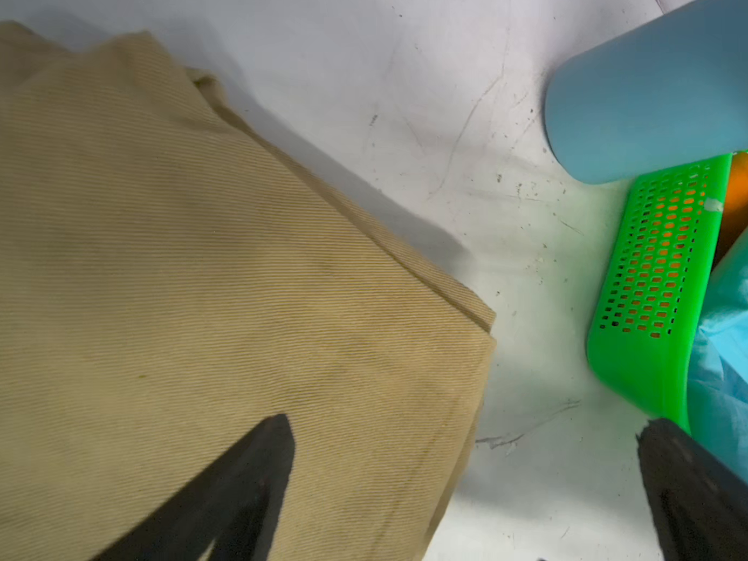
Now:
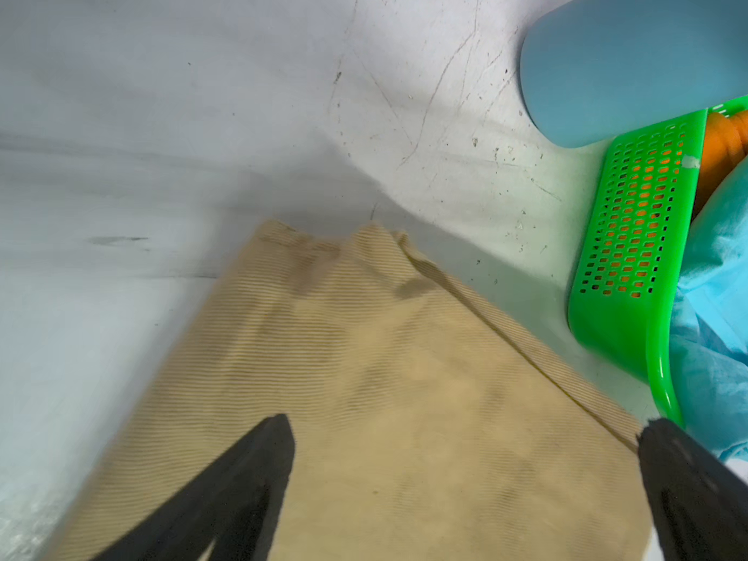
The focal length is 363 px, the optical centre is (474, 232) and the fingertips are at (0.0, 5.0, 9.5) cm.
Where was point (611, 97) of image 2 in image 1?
[632, 139]
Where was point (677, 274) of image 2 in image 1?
[697, 316]
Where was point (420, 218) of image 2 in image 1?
[443, 250]
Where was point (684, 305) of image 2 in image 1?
[708, 349]
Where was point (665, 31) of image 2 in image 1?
[684, 81]
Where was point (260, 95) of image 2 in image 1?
[304, 136]
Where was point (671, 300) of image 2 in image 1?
[691, 343]
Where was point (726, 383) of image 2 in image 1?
out of view
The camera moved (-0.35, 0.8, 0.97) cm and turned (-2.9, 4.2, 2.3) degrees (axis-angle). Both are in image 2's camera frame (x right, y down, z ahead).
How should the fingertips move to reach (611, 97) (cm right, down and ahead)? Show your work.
Same point in image 1: (632, 139)
Lens distortion: small, but non-square pixels can throw off triangulation
Estimated depth ≈ 23.1 cm
Right of the camera ≈ 8.8 cm
Down from the camera ≈ -8.1 cm
Offset = (right, down, depth) - fingertips = (8.8, -8.1, 23.1) - (0.0, 5.0, 9.5) = (8.8, -13.1, 13.6) cm
Is that point where the fingertips would close? no
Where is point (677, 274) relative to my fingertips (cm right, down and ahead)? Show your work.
Same point in image 1: (697, 316)
Lens distortion: small
Without the rotation = (697, 316) rotated by (2.9, -4.2, -2.3) degrees = (663, 286)
Disparity in x = 663 - 677 = -14 px
Pixels from centre = 663 - 474 = 189 px
Depth = (focal length · move right - pixels from centre · move ahead) / disparity = (363 · (-0.35) - 189 · 0.97) / (-14) = (-127.05 - 183.33) / (-14) = -310.38 / (-14) = 22.2 cm
Right of the camera ≈ 12.5 cm
Down from the camera ≈ 2.4 cm
Offset = (right, down, depth) - fingertips = (12.5, 2.4, 22.2) - (0.0, 5.0, 9.5) = (12.5, -2.6, 12.7) cm
Is that point where the fingertips would close? no
